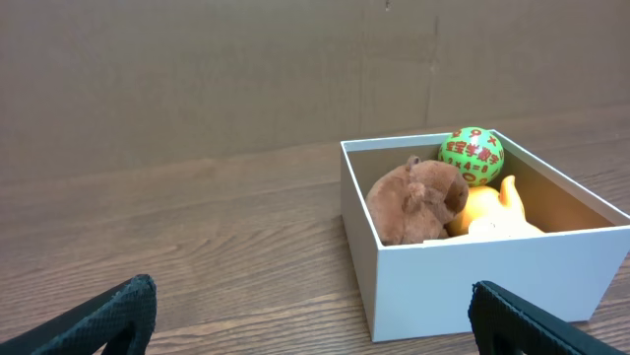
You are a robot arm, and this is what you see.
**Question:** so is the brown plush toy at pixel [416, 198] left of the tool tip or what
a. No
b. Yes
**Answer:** a

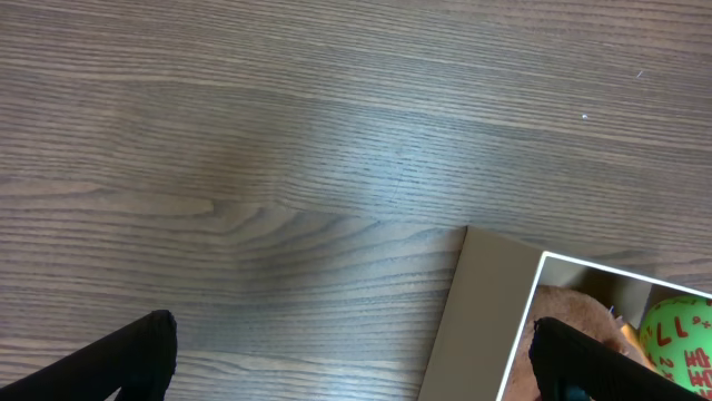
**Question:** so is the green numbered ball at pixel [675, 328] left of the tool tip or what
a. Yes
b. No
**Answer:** b

